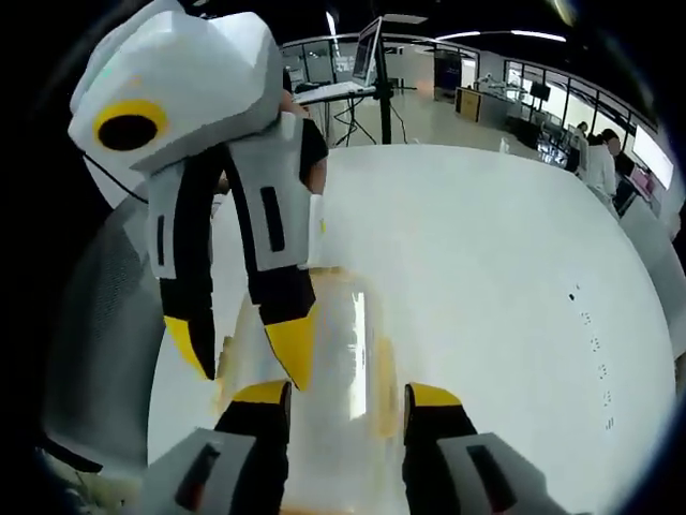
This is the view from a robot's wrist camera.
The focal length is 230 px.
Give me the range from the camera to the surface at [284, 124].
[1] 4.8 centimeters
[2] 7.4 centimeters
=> 2
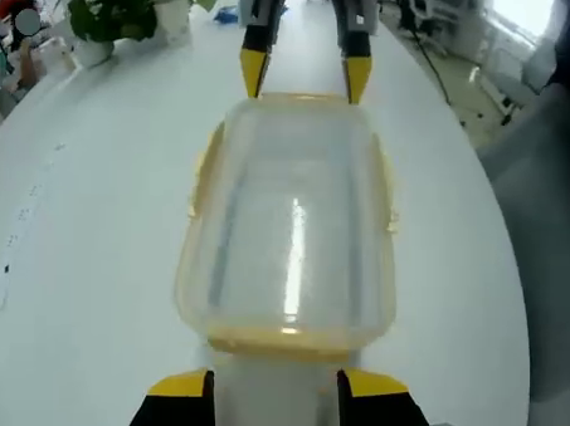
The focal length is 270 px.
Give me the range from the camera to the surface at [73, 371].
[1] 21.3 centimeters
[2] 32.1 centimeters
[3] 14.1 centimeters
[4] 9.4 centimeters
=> 3
